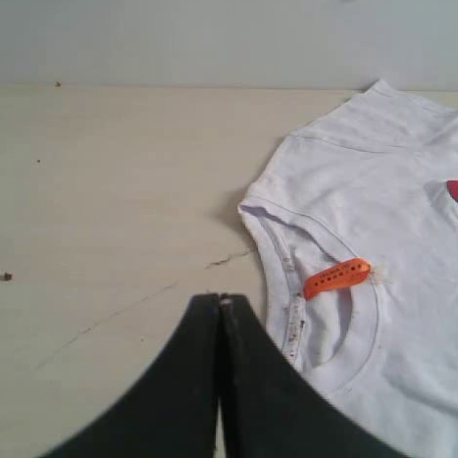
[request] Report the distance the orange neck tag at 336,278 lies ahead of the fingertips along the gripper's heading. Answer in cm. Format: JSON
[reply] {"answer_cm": 20.6}
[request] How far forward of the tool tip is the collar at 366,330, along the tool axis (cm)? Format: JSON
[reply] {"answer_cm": 17.6}
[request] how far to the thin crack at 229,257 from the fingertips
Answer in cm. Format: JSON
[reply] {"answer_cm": 26.9}
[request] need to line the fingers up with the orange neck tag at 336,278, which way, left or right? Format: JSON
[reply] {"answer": "right"}
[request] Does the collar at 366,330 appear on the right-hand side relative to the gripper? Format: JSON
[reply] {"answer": true}
